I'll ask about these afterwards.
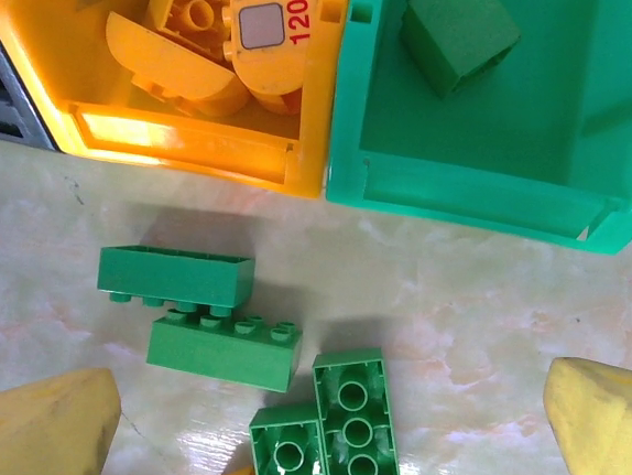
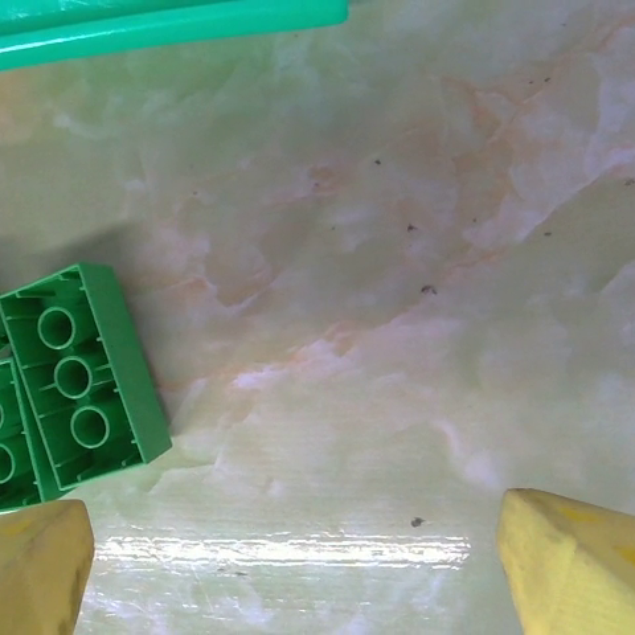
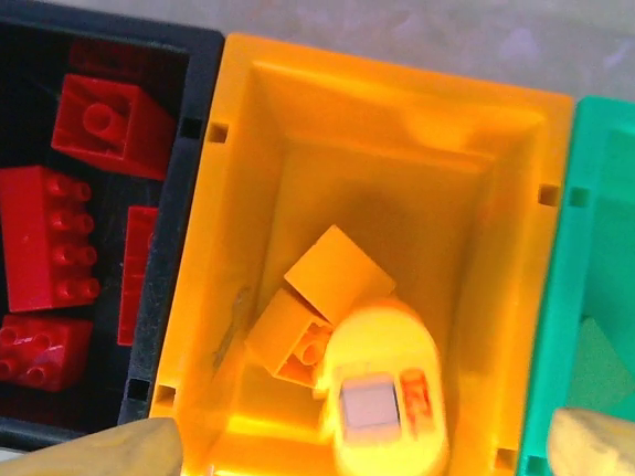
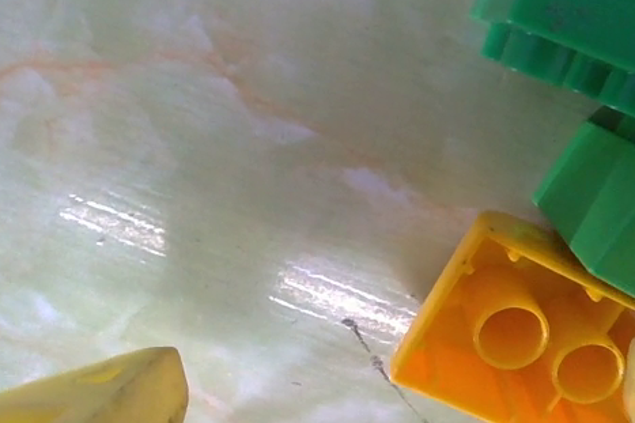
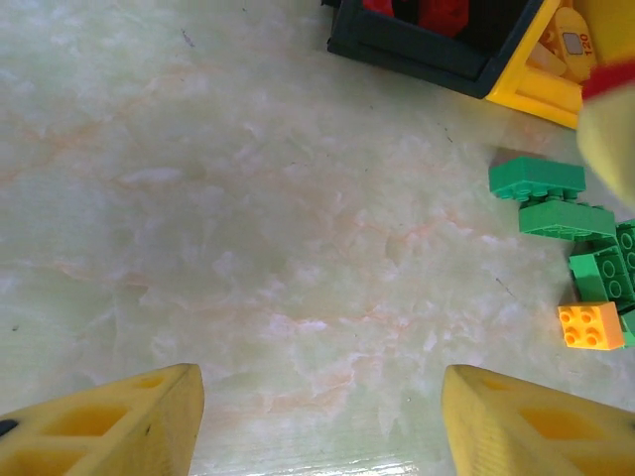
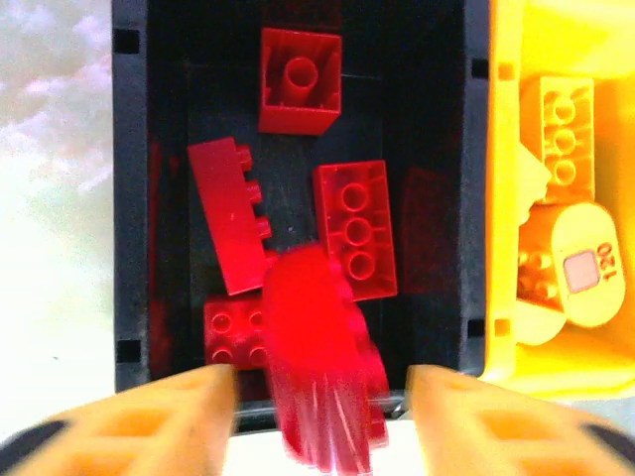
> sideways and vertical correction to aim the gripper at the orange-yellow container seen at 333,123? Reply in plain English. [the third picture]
The lateral and vertical move bringing the gripper in line with the orange-yellow container seen at 333,123 is 1.2 cm to the left and 5.1 cm up.
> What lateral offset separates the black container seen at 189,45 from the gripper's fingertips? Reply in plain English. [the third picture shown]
In the left-right direction, the black container seen at 189,45 is displaced from the claw by 5.9 cm to the left.
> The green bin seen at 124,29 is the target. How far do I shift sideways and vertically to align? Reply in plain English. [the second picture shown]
Lining the jaws up with the green bin seen at 124,29 requires a translation of 4.5 cm to the left and 8.5 cm up.
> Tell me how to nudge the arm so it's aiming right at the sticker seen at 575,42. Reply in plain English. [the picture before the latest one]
In its own frame, the gripper should go toward the sticker seen at 575,42 by 20.1 cm to the right and 5.8 cm up.
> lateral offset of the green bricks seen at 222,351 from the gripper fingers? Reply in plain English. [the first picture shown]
The side-to-side move that centers the gripper on the green bricks seen at 222,351 is 4.4 cm to the left.
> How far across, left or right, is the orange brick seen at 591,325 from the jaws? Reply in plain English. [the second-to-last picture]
Laterally, the orange brick seen at 591,325 lies away from the gripper tips by 19.4 cm to the right.
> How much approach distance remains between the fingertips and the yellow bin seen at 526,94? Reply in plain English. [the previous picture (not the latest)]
Looking down the gripper's axis, the fingertips are behind the yellow bin seen at 526,94 by 22.6 cm.
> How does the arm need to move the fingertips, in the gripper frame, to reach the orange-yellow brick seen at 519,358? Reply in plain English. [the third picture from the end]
To touch the orange-yellow brick seen at 519,358, the robot must shift its gripper 1.9 cm to the right, 0.5 cm up and 0.3 cm back.
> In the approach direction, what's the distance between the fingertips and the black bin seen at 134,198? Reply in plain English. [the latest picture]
Counting only the direction the gripper points, the black bin seen at 134,198 is ahead of the jaw tips by 3.5 cm.
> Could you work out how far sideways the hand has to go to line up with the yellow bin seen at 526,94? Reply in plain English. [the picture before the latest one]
To be in line with the yellow bin seen at 526,94, the fingertips should slide 14.4 cm to the right.
